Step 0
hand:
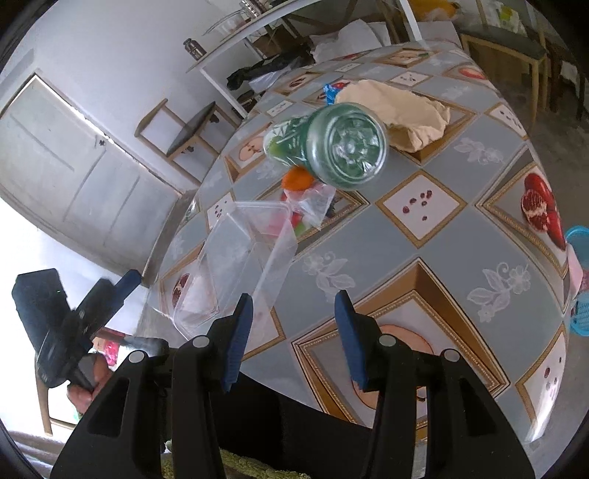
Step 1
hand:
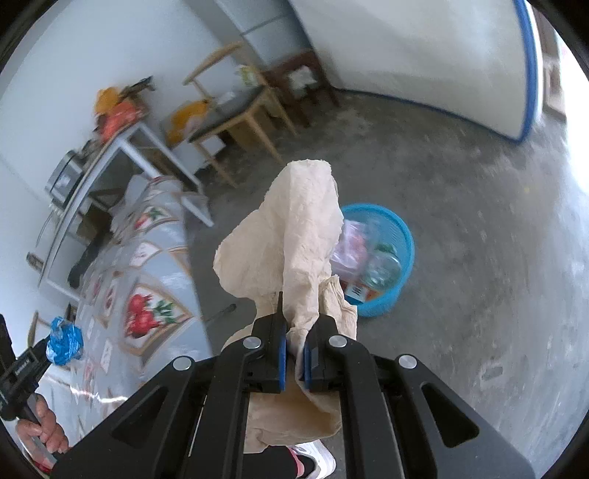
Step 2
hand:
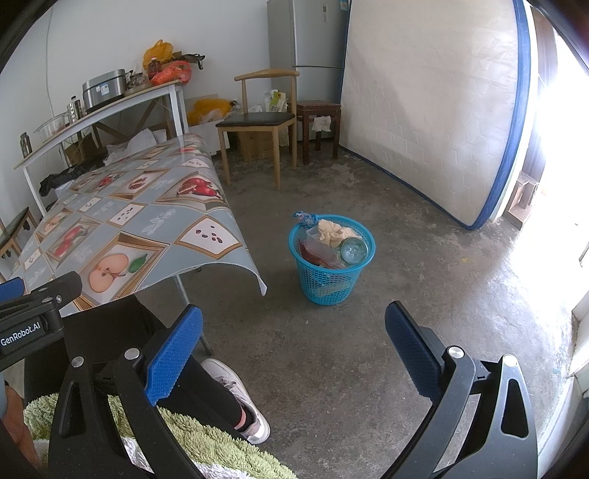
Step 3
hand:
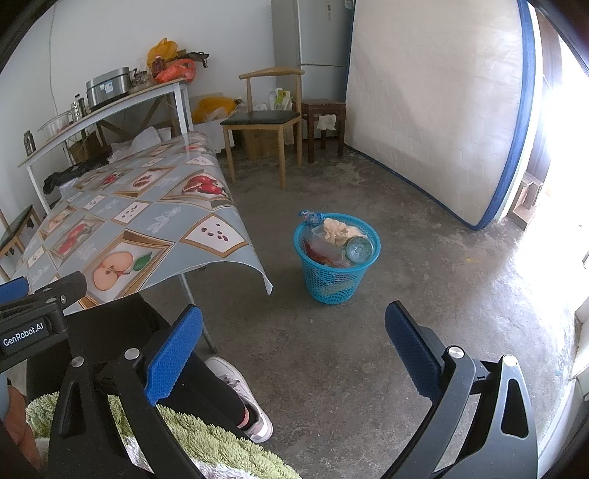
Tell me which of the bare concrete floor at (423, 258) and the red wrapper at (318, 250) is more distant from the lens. the bare concrete floor
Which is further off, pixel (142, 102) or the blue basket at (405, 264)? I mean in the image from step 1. pixel (142, 102)
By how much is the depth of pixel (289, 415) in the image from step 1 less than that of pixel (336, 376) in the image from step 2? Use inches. 18.2 inches
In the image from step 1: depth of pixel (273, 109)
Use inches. approx. 56.6 inches
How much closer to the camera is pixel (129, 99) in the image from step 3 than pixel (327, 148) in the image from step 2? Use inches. 44.7 inches
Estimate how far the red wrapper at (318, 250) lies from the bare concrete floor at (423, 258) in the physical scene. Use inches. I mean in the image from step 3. approx. 20.7 inches
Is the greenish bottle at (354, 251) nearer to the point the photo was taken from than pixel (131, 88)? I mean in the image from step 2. yep
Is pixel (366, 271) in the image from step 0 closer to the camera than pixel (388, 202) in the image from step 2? yep
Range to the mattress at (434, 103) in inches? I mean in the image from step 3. approx. 37.0 inches
